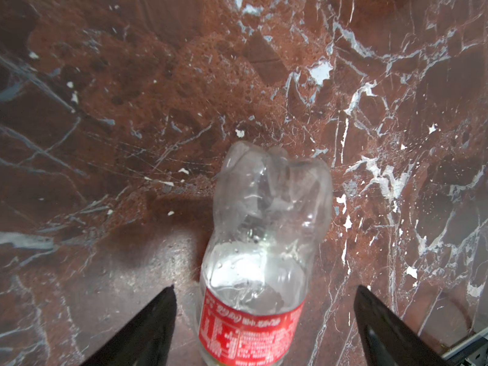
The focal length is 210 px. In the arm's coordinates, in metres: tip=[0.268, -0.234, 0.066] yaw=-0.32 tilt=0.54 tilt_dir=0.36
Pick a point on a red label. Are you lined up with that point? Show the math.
Red label: at (244, 339)
Going straight down, the gripper lands at: (262, 301)
Error right in the image ≈ -0.009 m
Error up in the image ≈ -0.019 m
Image right, in the arm's axes = (cos(yaw), sin(yaw)) = (cos(-0.32), sin(-0.32)) = (0.949, -0.315)
Image up, in the arm's axes = (-sin(yaw), cos(yaw)) = (0.315, 0.949)
Move = error right × image right + error up × image up = -0.009 × (0.949, -0.315) + (-0.019) × (0.315, 0.949) = (-0.015, -0.015) m
Goal = tip + move = (0.268, -0.234) + (-0.015, -0.015) = (0.253, -0.249) m
Length of the move = √((-0.015)² + (-0.015)²) = 0.021 m
Lined up (within 0.02 m)? 0.021 ≥ 0.02, so no
